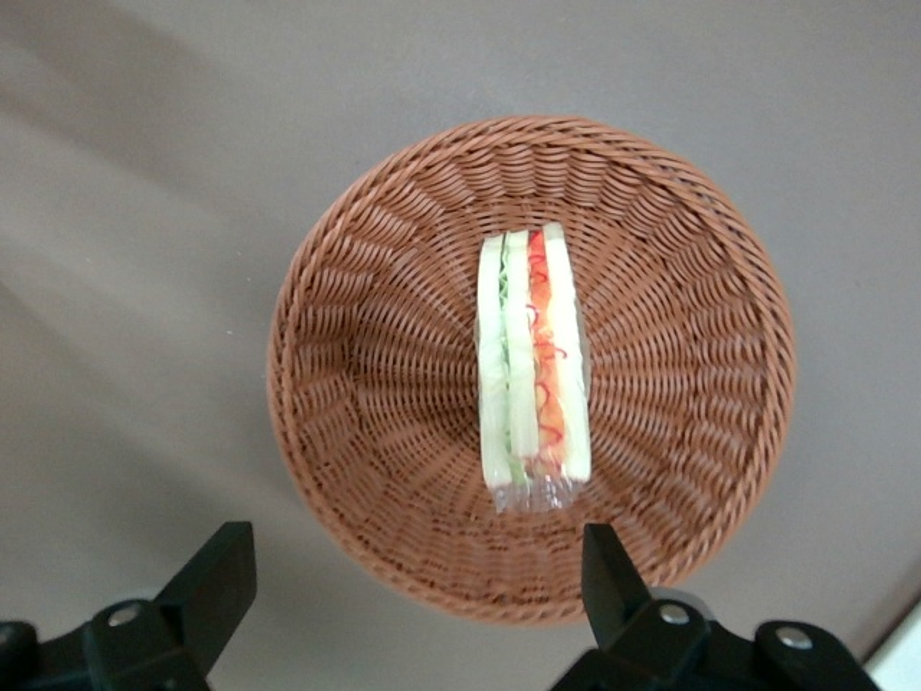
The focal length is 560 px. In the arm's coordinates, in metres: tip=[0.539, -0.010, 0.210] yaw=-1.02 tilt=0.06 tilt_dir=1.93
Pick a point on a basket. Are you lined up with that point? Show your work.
Basket: at (371, 353)
Going straight down, the gripper lands at: (461, 389)
Offset right in the image ≈ -0.056 m
Offset up in the image ≈ 0.023 m
Image right, in the arm's axes = (cos(yaw), sin(yaw)) = (cos(-1.02), sin(-1.02)) = (0.523, -0.852)
Image up, in the arm's axes = (-sin(yaw), cos(yaw)) = (0.852, 0.523)
Move = offset right × image right + offset up × image up = -0.056 × (0.523, -0.852) + 0.023 × (0.852, 0.523) = (-0.010, 0.060) m
Target = tip + move = (0.539, -0.010) + (-0.010, 0.060) = (0.529, 0.050) m
Length of the move = √((-0.010)² + 0.060²) = 0.061 m
Lined up (within 0.02 m)? 0.061 ≥ 0.02, so no
